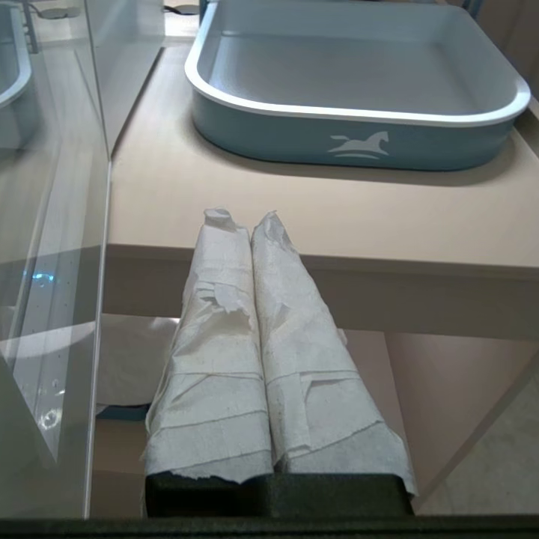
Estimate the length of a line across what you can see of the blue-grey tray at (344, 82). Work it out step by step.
Physical size ≈ 34.0 cm
Edge pixels: (186, 76), (529, 91)
Size in the image = sqrt((529 - 186)^2 + (91 - 76)^2) = 343 px
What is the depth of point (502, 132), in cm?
46.7
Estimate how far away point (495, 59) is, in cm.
54.2
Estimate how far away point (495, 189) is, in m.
0.463
